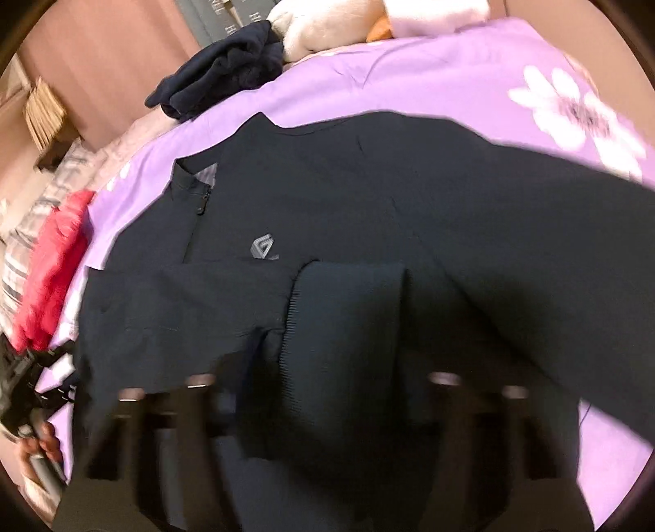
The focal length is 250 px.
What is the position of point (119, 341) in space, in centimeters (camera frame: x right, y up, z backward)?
(-22.4, -8.3, -19.9)

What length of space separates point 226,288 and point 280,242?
52 millimetres

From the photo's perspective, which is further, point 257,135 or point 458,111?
point 257,135

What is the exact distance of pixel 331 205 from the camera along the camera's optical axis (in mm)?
181

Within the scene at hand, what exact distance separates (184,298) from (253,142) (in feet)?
0.687

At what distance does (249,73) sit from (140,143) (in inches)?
23.86

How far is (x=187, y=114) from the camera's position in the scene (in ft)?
1.263

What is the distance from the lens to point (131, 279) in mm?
246

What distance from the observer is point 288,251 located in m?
0.174

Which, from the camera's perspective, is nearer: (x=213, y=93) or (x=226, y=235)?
(x=226, y=235)

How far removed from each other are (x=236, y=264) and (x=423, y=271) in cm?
13.2

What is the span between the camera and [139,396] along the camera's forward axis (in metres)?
0.060

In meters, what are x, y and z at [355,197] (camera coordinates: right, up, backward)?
(0.022, 0.049, -0.175)

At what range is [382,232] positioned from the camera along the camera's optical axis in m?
0.151

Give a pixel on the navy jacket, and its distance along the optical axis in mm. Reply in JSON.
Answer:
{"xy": [369, 213], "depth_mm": 163}

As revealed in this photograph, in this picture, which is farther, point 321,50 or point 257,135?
point 321,50

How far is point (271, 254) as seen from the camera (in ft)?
0.588

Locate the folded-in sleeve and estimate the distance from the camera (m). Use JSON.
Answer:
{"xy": [184, 311], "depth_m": 0.182}

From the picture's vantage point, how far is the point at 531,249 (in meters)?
0.098
